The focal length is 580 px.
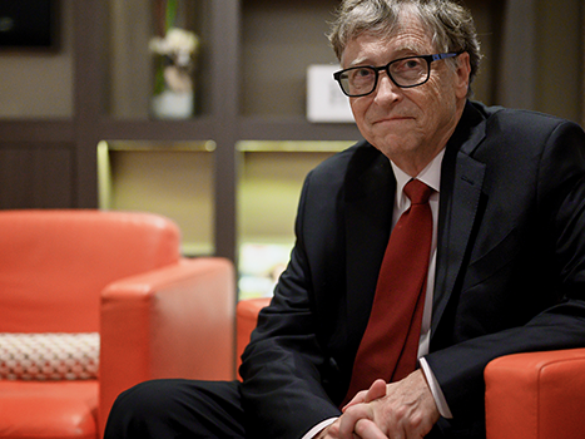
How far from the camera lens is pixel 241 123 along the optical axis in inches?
93.4

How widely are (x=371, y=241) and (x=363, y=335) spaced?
0.61ft

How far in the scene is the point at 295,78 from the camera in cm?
270

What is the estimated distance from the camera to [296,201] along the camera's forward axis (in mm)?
2770

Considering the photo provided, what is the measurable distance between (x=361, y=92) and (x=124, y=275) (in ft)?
3.59

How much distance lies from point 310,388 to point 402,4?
721mm

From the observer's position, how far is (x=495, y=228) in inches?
40.7

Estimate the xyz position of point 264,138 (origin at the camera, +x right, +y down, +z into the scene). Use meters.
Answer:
(-0.11, -0.33, 2.37)

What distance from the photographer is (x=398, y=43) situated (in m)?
1.07

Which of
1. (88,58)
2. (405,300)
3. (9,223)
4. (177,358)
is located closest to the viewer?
(405,300)

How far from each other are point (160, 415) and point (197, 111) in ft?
5.82

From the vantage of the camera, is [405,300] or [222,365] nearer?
[405,300]

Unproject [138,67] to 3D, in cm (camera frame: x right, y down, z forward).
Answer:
(-71, -70, 267)

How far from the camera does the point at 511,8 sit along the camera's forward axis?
7.65 feet

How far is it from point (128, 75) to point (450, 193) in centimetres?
198

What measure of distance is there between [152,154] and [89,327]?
1.09 meters

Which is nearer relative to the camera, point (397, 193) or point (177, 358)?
point (397, 193)

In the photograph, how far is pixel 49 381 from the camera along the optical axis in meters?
1.64

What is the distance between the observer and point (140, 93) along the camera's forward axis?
268cm

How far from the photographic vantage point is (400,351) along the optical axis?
42.5 inches

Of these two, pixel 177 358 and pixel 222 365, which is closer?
pixel 177 358

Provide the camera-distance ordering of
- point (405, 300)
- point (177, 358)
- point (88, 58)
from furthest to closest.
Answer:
point (88, 58)
point (177, 358)
point (405, 300)

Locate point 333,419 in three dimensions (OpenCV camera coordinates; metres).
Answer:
(0.07, 0.33, 0.96)
